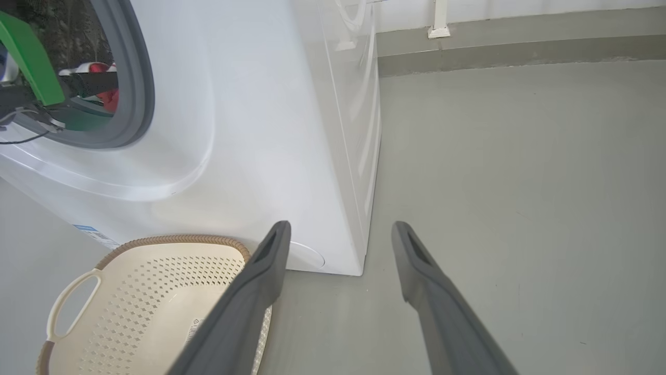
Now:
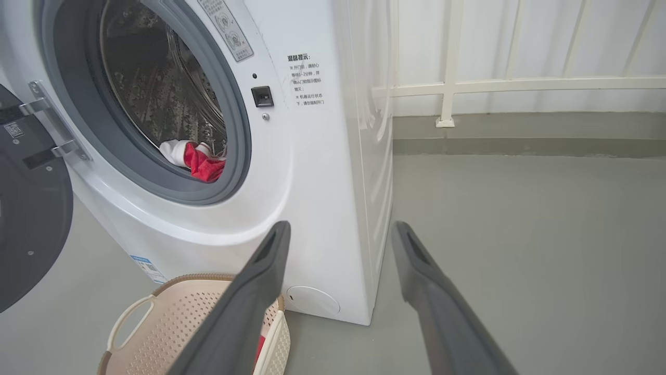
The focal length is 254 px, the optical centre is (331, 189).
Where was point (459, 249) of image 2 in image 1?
[461, 178]
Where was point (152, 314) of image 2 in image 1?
[101, 290]
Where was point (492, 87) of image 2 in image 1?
out of view
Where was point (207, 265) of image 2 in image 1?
[157, 228]
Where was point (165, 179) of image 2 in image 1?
[64, 121]
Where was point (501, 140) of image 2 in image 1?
[506, 48]
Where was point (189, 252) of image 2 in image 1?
[130, 214]
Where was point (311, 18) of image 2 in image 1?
out of view
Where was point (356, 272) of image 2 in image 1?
[337, 218]
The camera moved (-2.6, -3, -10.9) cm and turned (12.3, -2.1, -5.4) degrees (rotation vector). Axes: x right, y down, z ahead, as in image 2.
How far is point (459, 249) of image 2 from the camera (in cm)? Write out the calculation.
In image 1: (461, 178)
Lens distortion: small
Corrected for the turn = (461, 178) rotated by (-12.3, 2.1, 5.4) degrees = (474, 247)
Parallax in x = 474 − 459 = 15 px
Pixels from centre = 474 − 331 = 143 px
Depth = (focal length × move right − pixels from centre × move ahead) / parallax = (254 × (-2.6) − 143 × (-10.9)) / 15 = (-660.4 − (-1558.7)) / 15 = 898.3 / 15 = 59.9 cm
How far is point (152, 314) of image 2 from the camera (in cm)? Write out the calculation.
In image 1: (101, 290)
Lens distortion: too large to triangulate
Depth ≈ 46.8 cm
